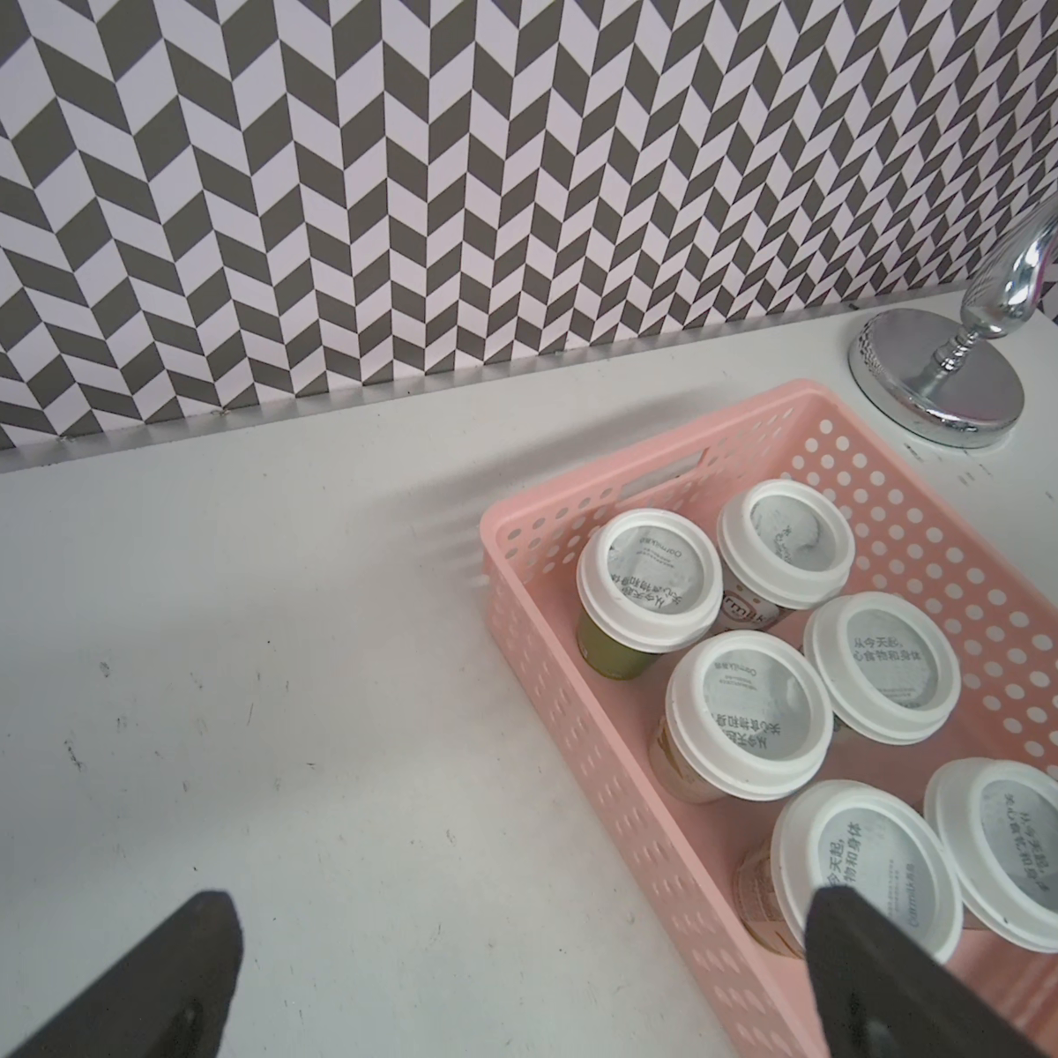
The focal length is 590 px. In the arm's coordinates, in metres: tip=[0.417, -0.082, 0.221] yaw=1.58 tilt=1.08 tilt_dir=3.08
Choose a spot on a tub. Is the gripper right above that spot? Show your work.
Tub: at (745, 609)
Spot straight below the gripper: (430, 964)
Offset right in the picture ≈ 0.163 m
Offset up in the picture ≈ 0.155 m
Picture right, in the arm's axes = (cos(yaw), sin(yaw)) = (cos(1.58), sin(1.58)) = (-0.009, 1.000)
Picture up, in the arm's axes = (-sin(yaw), cos(yaw)) = (-1.000, -0.009)
Move = offset right · picture right + offset up · picture up = 0.163 · (-0.009, 1.000) + 0.155 · (-1.000, -0.009) = (-0.156, 0.162) m
Target = tip + move = (0.417, -0.082) + (-0.156, 0.162) = (0.261, 0.080) m
Length of the move = √((-0.156)² + 0.162²) = 0.225 m
Lined up (within 0.02 m)? 0.225 ≥ 0.02, so no
